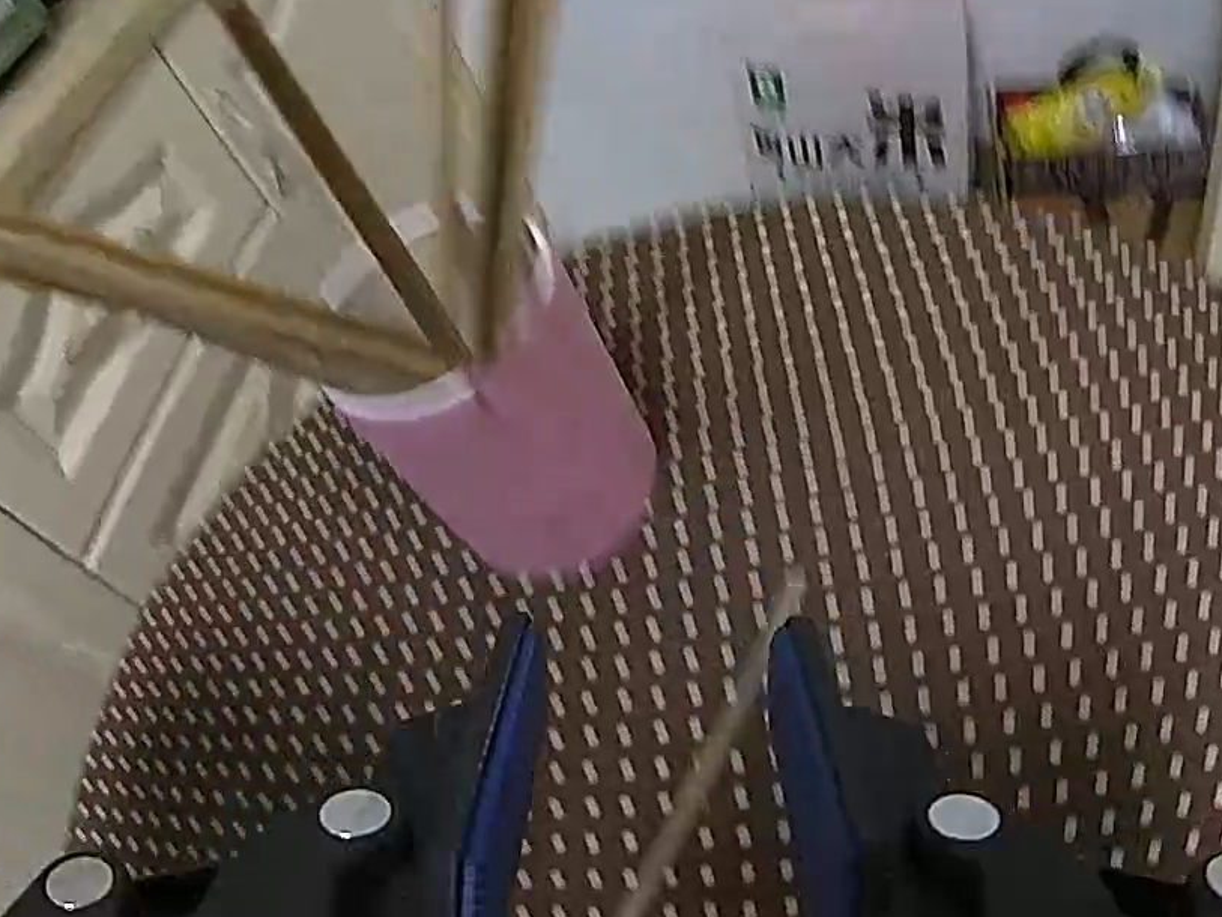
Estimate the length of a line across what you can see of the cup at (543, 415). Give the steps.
Actual span ~ 7.1 cm
Endpoints: (430, 505), (610, 362)
Apparent span = sqrt((610 - 430)**2 + (505 - 362)**2) = 230 px
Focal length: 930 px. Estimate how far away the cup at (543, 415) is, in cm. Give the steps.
Distance = focal length * actual span / apparent span = 930 * 7.1 / 230 = 28.7 cm
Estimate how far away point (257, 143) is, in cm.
81.9
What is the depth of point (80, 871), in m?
0.066
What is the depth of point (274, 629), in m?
0.342
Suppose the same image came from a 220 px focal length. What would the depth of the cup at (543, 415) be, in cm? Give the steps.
Distance = focal length * actual span / apparent span = 220 * 7.1 / 230 = 6.8 cm
